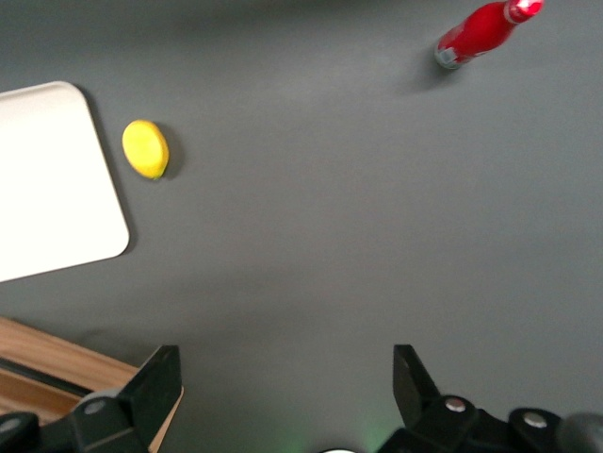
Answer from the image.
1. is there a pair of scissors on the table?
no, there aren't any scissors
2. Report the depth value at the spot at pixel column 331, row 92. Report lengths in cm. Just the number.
55.6
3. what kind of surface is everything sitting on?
it's a plain, smooth-looking gray surface.
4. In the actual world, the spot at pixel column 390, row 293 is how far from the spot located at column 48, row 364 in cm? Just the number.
55.2
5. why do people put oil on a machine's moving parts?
oil cuts down friction so the parts move smoothly and wear out more slowly.
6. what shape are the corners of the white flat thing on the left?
its corners are rounded.
